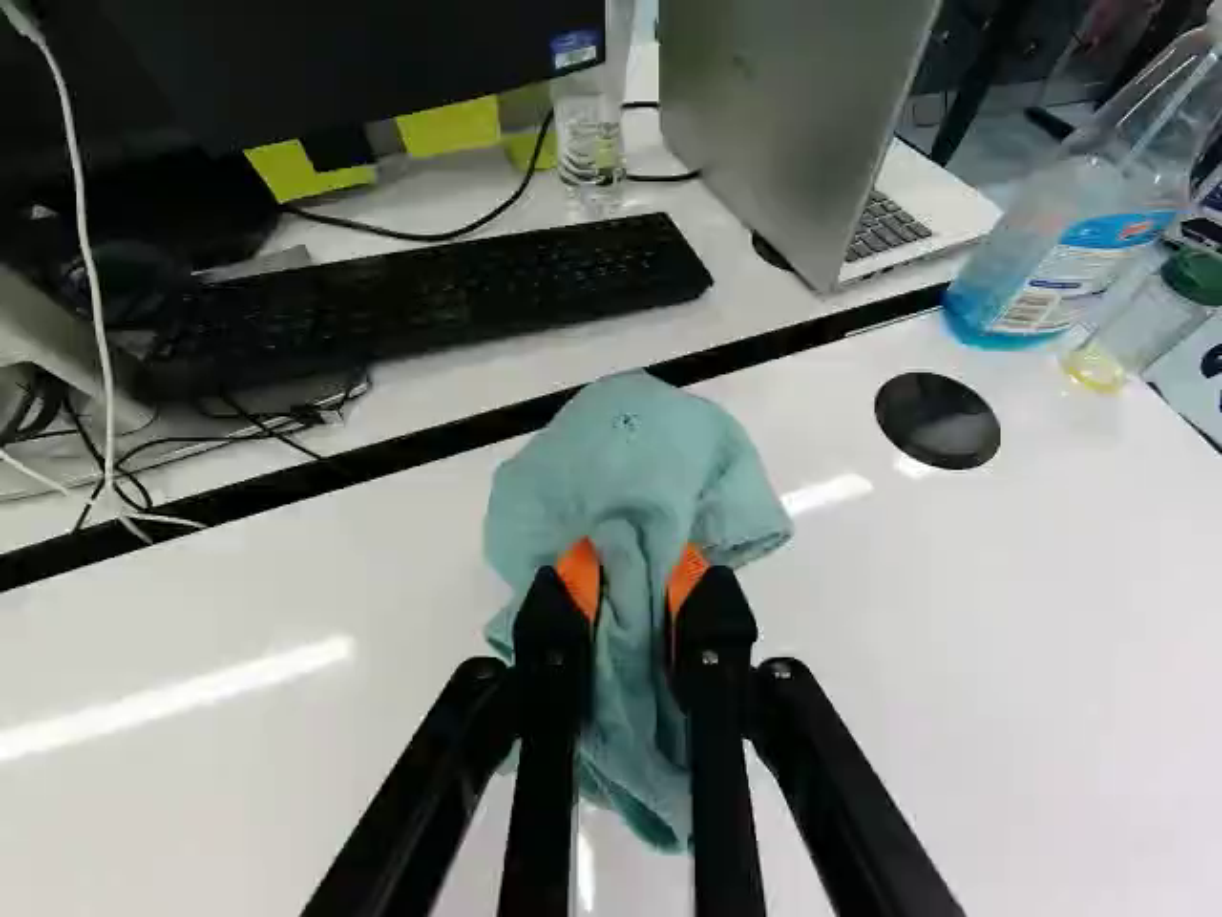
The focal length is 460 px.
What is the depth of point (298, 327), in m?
0.345
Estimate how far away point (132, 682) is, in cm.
25.3
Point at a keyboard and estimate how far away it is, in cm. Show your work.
Position in the image: (430, 302)
Endpoints: (151, 349), (694, 250)
Apparent size = √((694 - 151)² + (349 - 250)²) = 552 px
Physical size ≈ 43.4 cm
Distance from the camera = focal length · physical size / apparent size = 460 · 43.4 / 552 = 36.2 cm
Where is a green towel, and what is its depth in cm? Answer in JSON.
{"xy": [623, 455], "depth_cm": 14.0}
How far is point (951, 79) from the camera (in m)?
1.839
